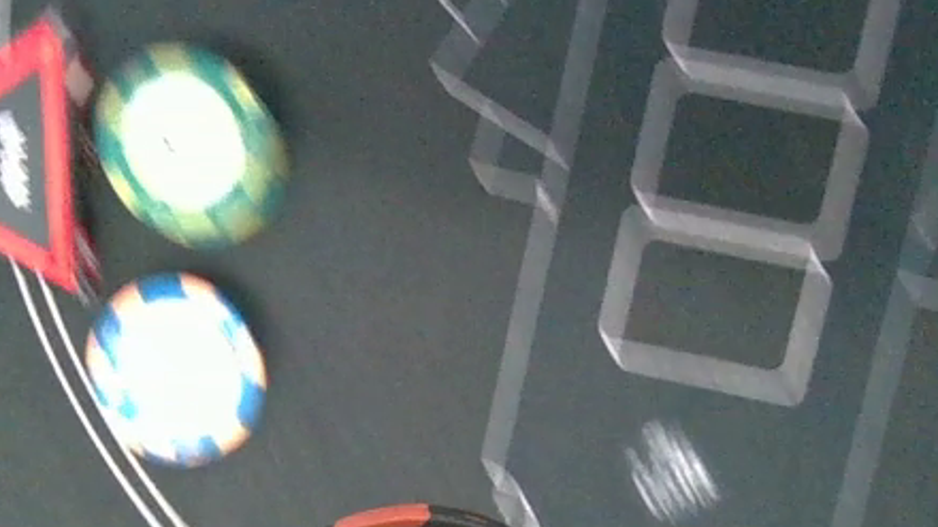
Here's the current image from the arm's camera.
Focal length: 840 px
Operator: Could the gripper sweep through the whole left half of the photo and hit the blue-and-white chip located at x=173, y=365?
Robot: yes
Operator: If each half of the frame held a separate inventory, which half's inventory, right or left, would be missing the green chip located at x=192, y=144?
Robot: right
